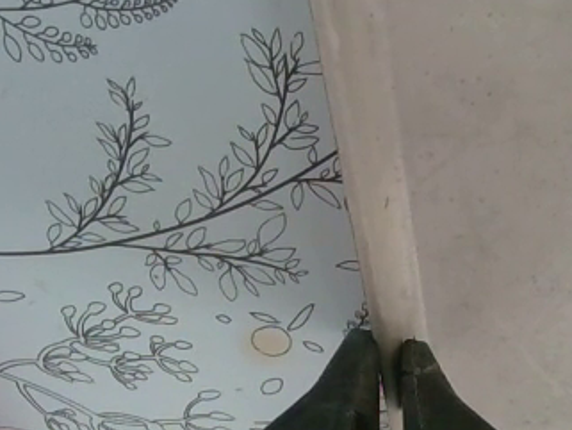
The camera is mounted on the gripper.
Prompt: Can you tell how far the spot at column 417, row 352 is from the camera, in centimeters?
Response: 12.5 cm

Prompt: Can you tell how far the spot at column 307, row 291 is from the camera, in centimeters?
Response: 14.9 cm

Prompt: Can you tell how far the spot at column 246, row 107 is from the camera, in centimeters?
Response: 13.1 cm

